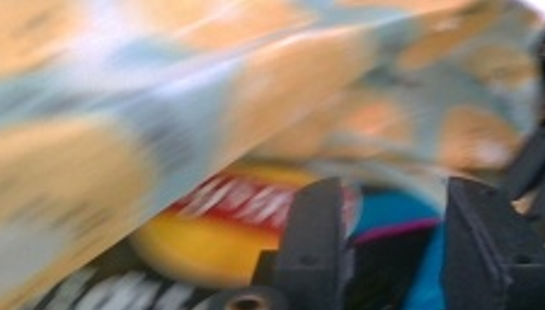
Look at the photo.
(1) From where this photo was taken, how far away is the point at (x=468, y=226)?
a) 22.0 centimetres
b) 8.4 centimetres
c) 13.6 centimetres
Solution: b)
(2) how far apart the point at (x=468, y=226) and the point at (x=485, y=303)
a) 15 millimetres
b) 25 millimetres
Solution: a)
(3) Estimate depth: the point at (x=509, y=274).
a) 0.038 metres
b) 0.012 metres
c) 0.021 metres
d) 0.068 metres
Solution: d)
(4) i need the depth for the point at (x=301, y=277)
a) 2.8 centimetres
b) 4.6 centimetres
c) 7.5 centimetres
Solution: c)
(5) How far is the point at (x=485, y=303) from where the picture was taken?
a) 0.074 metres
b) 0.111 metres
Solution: a)
